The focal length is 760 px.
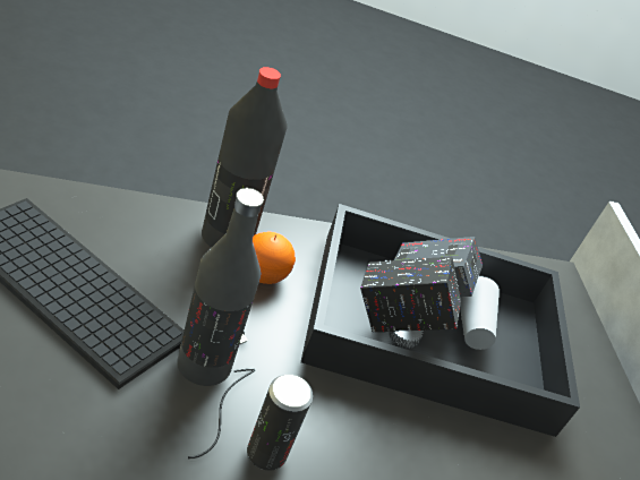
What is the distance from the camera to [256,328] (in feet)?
3.70

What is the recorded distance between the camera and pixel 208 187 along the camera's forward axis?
104.51 inches

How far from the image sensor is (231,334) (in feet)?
3.18

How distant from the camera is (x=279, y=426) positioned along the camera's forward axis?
892mm

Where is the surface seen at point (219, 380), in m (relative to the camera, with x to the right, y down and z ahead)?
(-0.136, 0.191, 1.031)

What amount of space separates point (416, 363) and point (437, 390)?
0.202 ft

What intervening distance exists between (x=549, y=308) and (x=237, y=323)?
579 mm

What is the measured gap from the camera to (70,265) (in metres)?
1.10

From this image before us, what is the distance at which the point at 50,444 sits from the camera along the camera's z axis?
0.91 metres

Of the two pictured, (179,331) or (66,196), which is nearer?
(179,331)

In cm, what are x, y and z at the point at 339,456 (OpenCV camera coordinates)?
(2.5, 28.6, 100.0)

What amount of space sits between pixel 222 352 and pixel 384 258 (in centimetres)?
43.1

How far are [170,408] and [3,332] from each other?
24.2 centimetres

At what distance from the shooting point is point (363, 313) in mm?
1211

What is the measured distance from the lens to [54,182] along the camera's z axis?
1248 mm

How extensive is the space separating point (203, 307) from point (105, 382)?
17.5 cm

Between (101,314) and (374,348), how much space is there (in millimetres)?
380

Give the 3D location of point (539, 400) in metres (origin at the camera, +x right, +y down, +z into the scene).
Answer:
(0.315, 0.230, 1.084)

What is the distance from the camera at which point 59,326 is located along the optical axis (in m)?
1.02
